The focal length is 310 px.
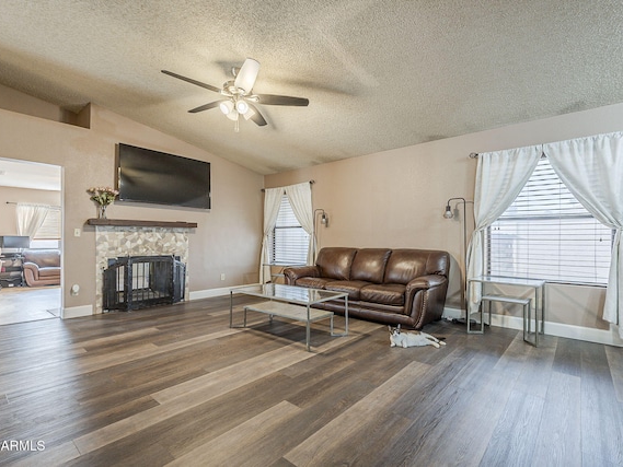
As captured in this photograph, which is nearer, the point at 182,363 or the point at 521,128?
the point at 182,363

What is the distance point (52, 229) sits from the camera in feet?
29.0

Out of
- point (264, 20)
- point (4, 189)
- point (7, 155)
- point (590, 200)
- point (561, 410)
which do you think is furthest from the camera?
point (4, 189)

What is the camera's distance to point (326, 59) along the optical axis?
3.01 metres

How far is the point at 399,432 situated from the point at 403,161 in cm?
391

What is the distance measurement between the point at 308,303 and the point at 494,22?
9.33 ft

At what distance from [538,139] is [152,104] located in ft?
16.7

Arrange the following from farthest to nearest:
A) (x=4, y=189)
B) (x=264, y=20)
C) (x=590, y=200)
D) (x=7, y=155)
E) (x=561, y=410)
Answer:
(x=4, y=189) → (x=7, y=155) → (x=590, y=200) → (x=264, y=20) → (x=561, y=410)

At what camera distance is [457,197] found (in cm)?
427

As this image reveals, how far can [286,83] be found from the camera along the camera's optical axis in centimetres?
353

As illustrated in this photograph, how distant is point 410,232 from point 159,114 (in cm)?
424

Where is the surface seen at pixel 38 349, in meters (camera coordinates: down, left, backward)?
(1.15, 2.70, -3.11)

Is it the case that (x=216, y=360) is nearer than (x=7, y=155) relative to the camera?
Yes

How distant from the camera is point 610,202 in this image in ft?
10.4

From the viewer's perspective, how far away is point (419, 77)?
310 centimetres

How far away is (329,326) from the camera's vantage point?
3915 millimetres

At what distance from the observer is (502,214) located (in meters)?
3.92

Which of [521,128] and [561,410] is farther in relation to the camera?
[521,128]

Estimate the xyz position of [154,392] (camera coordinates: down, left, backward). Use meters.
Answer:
(1.14, 1.12, -2.23)

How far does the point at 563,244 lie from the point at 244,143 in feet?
15.8

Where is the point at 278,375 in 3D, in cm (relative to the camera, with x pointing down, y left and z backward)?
(114, 26, -249)

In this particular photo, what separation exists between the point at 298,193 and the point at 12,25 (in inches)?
168

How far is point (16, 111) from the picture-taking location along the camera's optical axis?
4501 millimetres
